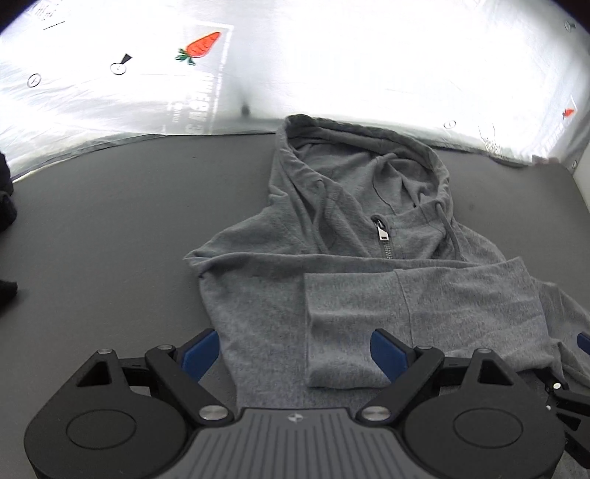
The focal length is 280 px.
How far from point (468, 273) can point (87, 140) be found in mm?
610

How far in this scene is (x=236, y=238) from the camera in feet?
0.80

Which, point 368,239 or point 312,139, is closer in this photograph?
point 368,239

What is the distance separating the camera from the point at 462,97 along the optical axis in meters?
0.36

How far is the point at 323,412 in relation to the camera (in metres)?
0.06

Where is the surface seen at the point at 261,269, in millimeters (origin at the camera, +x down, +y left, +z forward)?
(2, 26, 217)

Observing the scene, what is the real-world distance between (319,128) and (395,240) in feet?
0.71

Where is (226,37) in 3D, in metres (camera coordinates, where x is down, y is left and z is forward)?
(-0.307, 0.091, 0.264)

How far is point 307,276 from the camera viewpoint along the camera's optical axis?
8.50 inches

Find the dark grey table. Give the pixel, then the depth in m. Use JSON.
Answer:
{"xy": [111, 221], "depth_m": 0.266}

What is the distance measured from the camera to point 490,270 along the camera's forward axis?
0.734 ft

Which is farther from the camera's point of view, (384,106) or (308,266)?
(384,106)

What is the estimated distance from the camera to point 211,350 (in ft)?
0.41

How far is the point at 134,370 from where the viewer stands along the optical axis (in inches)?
3.24

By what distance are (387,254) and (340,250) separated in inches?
1.83

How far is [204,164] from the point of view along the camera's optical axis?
34.3cm

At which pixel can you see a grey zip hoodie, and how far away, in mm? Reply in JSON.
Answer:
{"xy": [350, 228], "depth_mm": 249}

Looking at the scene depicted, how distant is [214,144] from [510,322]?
1.433 ft

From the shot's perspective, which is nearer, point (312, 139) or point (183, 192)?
point (183, 192)
